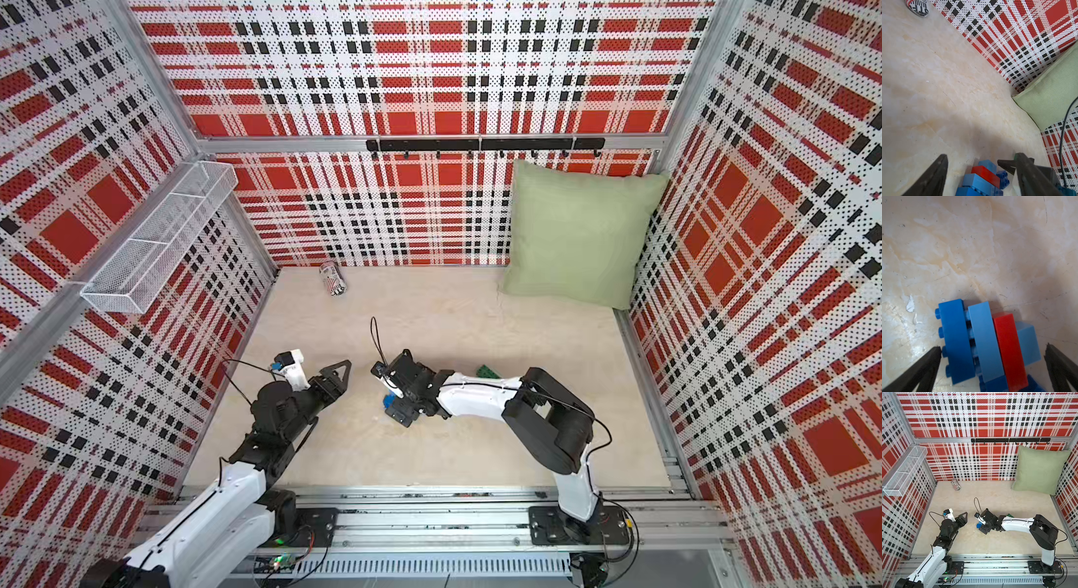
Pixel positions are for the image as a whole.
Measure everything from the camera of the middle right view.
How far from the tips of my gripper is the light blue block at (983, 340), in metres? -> 0.014 metres
